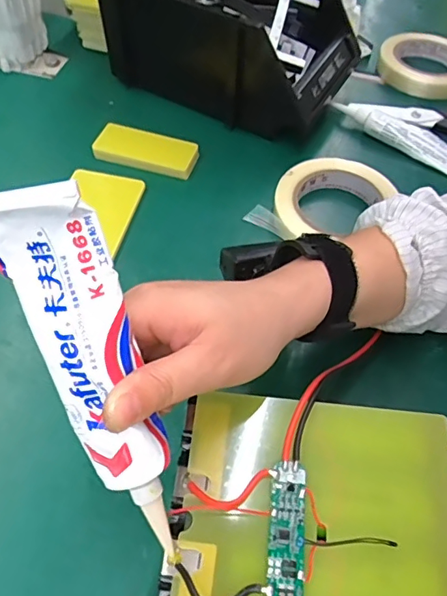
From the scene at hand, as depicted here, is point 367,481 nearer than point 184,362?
No

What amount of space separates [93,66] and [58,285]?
0.456 m

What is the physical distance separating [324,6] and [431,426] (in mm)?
434

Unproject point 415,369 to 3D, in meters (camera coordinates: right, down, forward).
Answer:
(0.147, 0.055, 0.381)

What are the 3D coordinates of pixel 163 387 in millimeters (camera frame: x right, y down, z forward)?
(-25, 38, 215)

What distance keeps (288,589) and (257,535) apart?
2.7cm

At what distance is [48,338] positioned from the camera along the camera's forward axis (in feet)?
0.682

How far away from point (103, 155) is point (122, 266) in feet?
0.403

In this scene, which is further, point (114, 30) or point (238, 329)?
point (114, 30)

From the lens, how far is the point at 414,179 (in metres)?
0.507

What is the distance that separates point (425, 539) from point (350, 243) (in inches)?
6.72

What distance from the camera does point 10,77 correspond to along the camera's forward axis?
558 mm

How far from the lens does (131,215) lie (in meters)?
0.462

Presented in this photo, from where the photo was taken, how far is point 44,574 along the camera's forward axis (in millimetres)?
303

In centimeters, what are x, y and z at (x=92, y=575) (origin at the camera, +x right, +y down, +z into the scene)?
(-7.6, 16.3, 30.4)

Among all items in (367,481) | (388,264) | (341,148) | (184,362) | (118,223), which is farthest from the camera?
(341,148)

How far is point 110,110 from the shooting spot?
532 millimetres

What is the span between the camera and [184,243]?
450 millimetres

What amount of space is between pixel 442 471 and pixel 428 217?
0.159 meters

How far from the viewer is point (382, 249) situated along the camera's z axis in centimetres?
30.7

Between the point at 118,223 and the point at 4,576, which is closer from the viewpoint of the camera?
the point at 4,576

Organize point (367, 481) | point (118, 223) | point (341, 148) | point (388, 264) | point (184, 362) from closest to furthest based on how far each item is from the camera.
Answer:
point (184, 362) → point (367, 481) → point (388, 264) → point (118, 223) → point (341, 148)

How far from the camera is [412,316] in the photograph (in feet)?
1.123
